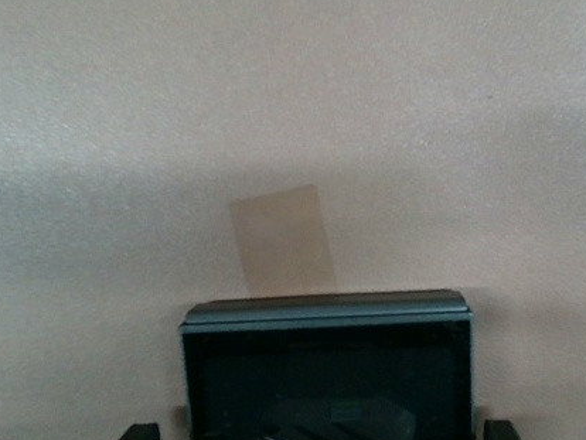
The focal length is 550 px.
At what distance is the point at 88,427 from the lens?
0.157m

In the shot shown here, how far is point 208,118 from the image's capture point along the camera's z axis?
0.143 metres

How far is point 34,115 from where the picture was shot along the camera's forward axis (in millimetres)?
148

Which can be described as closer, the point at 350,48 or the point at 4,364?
the point at 350,48

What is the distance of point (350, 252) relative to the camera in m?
0.143

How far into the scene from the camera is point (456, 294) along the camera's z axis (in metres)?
0.137

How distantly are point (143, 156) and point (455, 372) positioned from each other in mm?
95

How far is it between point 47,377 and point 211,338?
0.053 meters

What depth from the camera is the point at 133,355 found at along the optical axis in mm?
153

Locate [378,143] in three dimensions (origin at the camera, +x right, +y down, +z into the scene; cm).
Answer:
(2.2, -2.0, 13.9)

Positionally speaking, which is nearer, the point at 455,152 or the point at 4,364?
the point at 455,152

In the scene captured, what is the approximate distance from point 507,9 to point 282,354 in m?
0.102

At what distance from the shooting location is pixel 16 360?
156mm

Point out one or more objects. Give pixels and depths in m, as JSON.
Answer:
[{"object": "small square black flip phone", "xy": [327, 425], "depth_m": 0.134}]

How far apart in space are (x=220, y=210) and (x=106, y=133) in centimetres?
3.4

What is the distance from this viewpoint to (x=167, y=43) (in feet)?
0.465

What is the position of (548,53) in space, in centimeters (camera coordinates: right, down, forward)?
(6.4, -4.2, 13.1)
